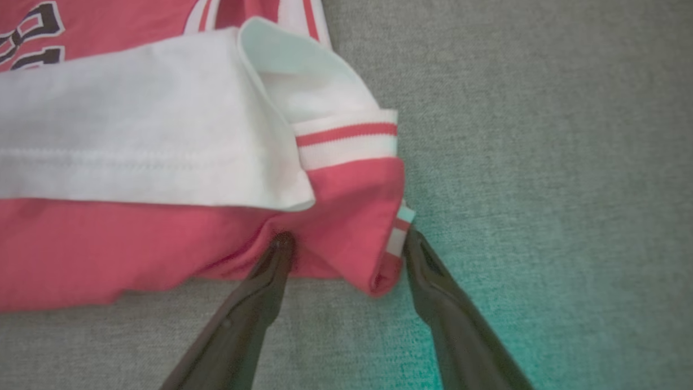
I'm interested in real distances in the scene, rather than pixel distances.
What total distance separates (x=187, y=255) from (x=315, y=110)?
0.063m

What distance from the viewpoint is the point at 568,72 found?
11.1 cm

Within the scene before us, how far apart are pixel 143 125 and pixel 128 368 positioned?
0.090 metres

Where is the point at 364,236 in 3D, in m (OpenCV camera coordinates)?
(0.006, 0.013, 0.085)

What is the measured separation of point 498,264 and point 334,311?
0.059m

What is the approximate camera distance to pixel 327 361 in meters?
0.091

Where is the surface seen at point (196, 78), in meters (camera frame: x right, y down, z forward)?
(-0.048, -0.037, 0.090)

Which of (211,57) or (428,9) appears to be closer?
(211,57)

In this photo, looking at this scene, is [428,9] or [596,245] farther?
[428,9]

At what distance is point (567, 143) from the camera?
103 mm

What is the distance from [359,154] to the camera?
0.282ft

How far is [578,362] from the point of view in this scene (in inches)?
3.34

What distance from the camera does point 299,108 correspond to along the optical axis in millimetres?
95

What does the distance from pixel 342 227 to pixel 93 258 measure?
0.285 ft

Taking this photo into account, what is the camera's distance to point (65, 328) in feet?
0.331

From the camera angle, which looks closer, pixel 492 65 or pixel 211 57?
pixel 211 57

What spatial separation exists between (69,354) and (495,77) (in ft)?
0.658

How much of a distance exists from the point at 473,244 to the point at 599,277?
0.043m

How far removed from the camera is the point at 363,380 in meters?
0.089

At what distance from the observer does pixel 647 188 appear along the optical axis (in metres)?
0.097

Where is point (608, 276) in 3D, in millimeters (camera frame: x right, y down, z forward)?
(89, 27, 90)
